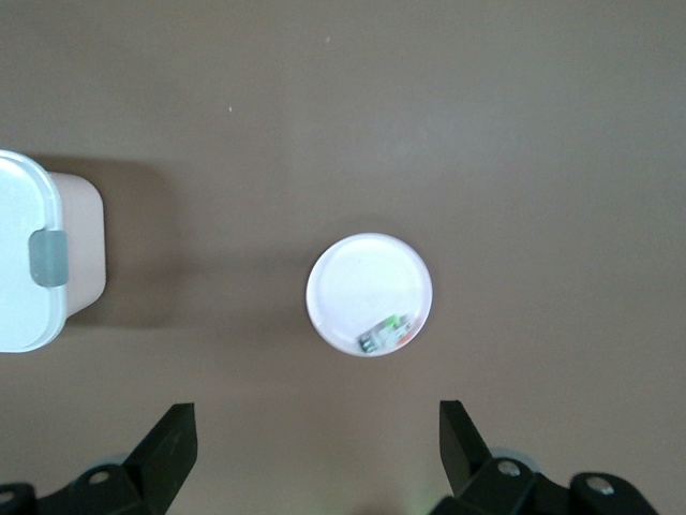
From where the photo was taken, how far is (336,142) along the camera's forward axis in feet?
1.959

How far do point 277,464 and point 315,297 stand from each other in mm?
292

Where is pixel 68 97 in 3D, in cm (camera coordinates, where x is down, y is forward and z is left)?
(-23.5, 59.5, 40.2)

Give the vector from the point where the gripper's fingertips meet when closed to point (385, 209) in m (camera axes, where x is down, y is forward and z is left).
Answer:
(-0.132, 0.447, -0.069)

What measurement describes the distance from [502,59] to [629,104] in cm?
19.2

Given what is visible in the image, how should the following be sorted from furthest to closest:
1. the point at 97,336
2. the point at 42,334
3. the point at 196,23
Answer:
the point at 97,336
the point at 196,23
the point at 42,334

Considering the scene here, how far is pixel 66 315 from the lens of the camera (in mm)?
520

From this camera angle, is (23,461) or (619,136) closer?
(619,136)

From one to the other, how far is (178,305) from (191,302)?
0.070 feet

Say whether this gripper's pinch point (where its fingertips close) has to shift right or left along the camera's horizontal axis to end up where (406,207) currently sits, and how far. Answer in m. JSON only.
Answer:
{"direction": "right", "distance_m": 0.101}

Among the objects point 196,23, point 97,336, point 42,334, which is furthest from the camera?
point 97,336

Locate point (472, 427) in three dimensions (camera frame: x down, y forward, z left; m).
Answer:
(0.052, 0.127, -0.039)

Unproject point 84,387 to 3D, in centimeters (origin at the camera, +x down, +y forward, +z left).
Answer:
(20.7, 66.3, 42.2)

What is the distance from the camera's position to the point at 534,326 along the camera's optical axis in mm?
632

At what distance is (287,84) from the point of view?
586 mm

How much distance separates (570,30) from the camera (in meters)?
0.567

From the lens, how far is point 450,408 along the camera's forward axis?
6.11 inches

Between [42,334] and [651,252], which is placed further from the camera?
[651,252]

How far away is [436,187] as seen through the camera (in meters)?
0.604

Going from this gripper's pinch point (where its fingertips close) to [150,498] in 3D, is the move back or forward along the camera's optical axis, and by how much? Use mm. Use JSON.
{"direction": "back", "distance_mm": 48}

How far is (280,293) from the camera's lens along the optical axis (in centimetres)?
63.3

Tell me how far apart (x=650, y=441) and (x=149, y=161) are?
89.0 centimetres

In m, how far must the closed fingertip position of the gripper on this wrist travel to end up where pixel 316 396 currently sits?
0.520

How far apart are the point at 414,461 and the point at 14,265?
2.041 ft

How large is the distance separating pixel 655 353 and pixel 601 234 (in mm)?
209

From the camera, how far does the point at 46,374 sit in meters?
0.660
